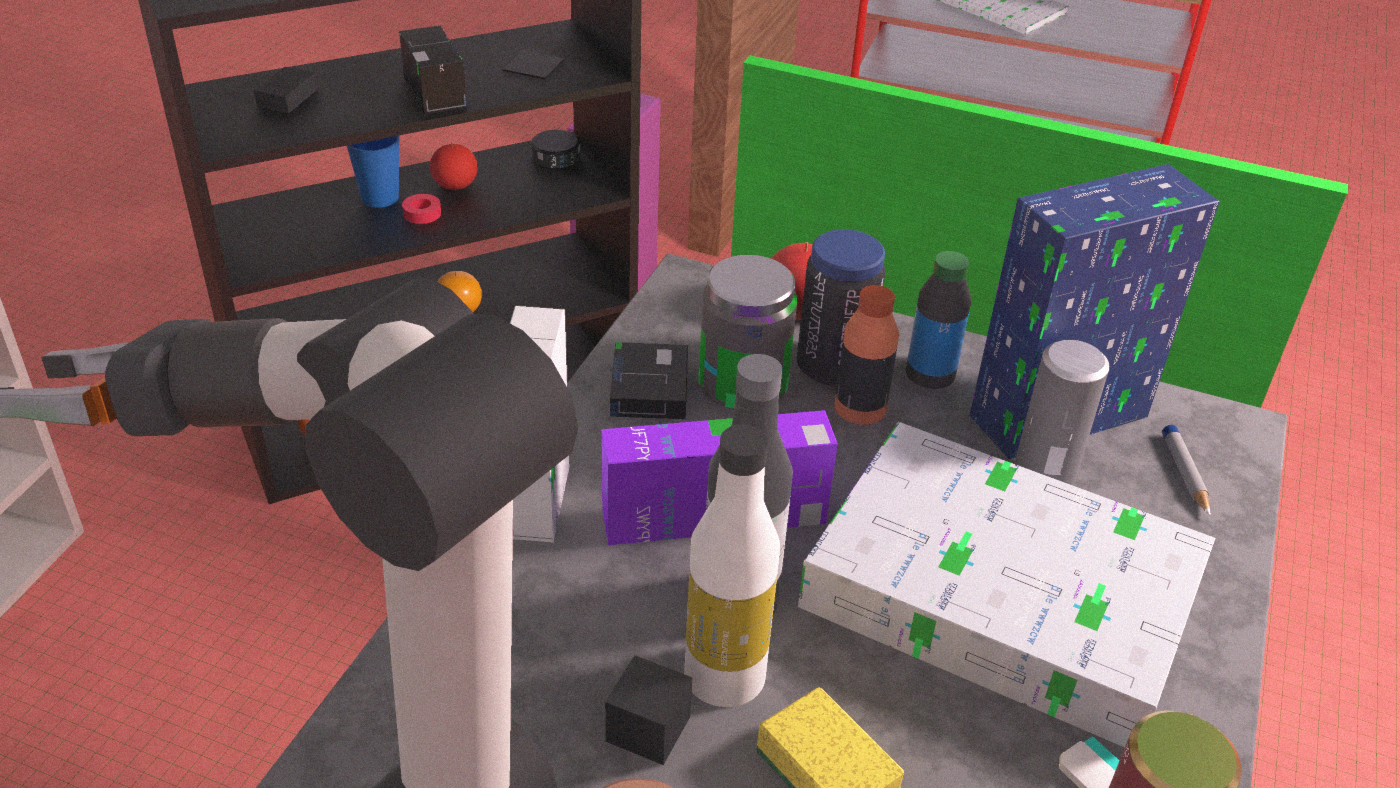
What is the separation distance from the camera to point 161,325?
2.660 feet

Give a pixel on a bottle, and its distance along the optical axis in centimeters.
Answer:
(732,577), 88.2 centimeters

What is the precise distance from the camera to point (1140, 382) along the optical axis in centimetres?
119.8

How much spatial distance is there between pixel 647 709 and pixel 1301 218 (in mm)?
896

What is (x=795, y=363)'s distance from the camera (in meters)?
1.28

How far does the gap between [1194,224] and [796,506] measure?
0.40 meters

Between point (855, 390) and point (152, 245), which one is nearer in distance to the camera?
point (855, 390)

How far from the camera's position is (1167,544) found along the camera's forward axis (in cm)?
103.9

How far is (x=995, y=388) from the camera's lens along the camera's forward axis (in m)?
1.18

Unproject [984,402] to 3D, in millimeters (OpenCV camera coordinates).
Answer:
(253, 8, 1199)

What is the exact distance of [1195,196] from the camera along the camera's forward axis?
109.3 centimetres

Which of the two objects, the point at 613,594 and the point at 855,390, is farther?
the point at 855,390

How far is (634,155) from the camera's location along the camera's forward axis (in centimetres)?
222.2

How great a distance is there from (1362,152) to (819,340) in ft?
9.08

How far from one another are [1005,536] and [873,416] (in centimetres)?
20.9

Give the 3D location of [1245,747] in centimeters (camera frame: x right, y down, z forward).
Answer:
(38.9, 25.2, 96.0)

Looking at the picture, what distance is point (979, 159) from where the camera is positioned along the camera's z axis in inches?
58.25

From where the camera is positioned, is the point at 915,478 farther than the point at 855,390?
No
